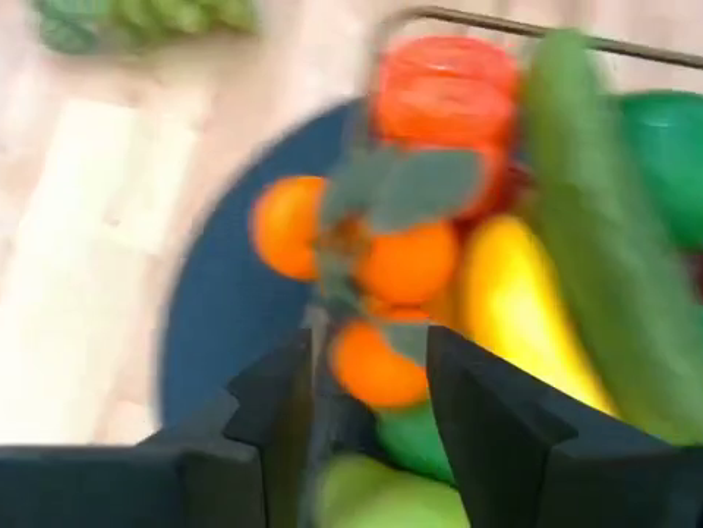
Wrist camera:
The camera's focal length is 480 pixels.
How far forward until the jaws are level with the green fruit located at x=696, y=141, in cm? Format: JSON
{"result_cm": 9.6}
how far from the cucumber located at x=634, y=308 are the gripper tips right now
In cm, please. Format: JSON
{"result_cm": 10.5}
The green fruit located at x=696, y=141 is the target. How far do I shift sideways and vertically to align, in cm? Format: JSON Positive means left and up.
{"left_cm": -13.7, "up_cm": 3.9}
